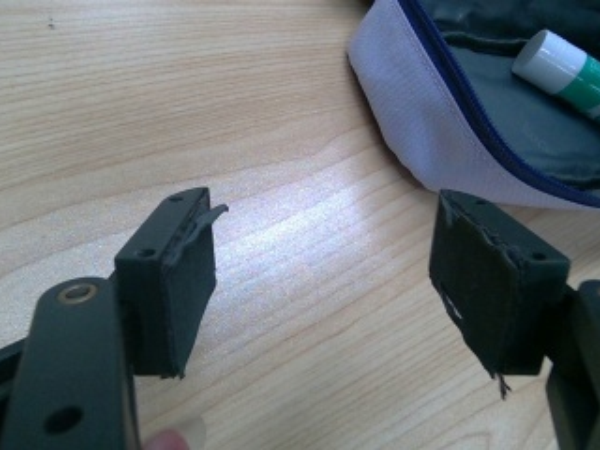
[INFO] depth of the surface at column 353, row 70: 20.1 centimeters
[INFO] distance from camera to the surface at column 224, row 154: 15.6 centimeters
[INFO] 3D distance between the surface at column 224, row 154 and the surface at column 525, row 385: 14.4 centimeters
